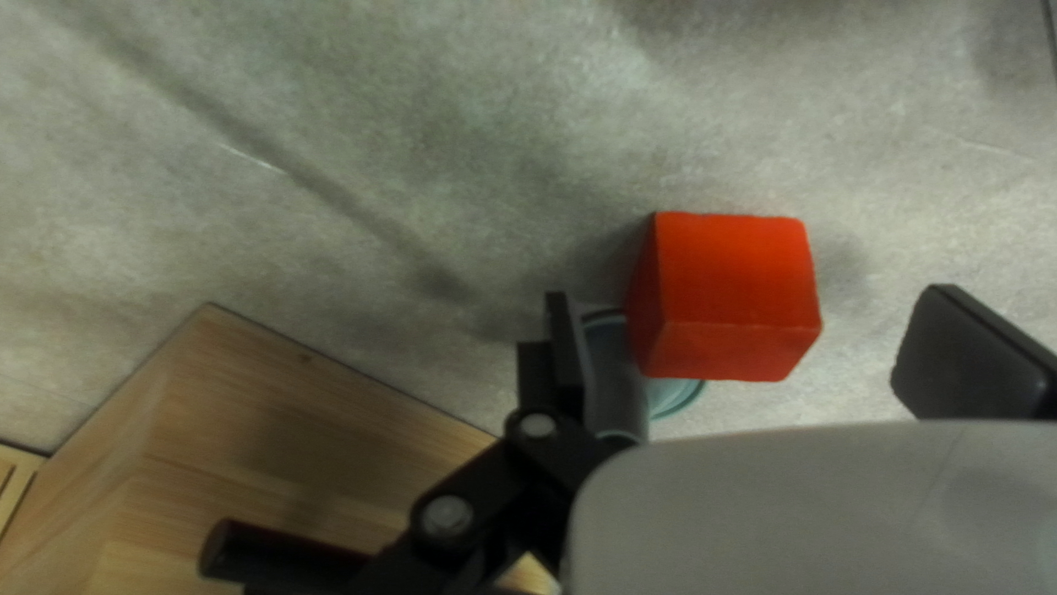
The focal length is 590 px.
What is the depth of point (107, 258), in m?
0.17
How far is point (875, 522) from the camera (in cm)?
7.0
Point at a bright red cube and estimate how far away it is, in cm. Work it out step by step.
Location: (731, 293)
Opposite edges: (720, 379), (726, 215)
Apparent span = sqrt((726 - 720)^2 + (379 - 215)^2) = 164 px
Physical span: about 4.3 cm
Distance = focal length * physical span / apparent span = 590 * 4.3 / 164 = 15.5 cm
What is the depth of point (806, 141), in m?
0.14
